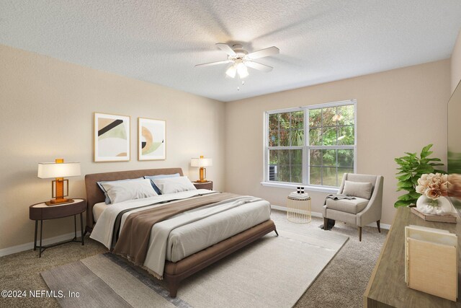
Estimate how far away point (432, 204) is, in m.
1.787
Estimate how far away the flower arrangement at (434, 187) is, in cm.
175.4
